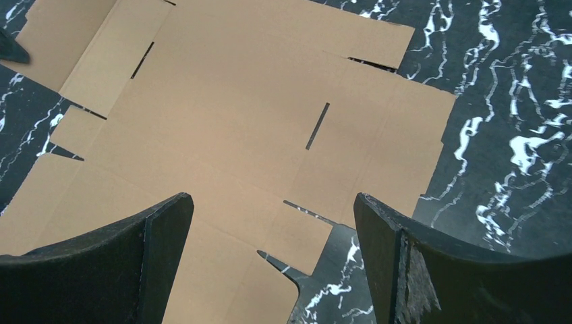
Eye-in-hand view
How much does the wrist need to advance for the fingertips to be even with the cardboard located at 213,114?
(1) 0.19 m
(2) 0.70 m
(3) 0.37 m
(1)

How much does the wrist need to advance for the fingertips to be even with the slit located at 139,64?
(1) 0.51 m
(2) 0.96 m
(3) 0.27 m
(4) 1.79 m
(3)

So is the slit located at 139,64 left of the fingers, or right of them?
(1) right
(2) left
(2)

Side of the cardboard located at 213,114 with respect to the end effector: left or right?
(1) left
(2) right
(1)

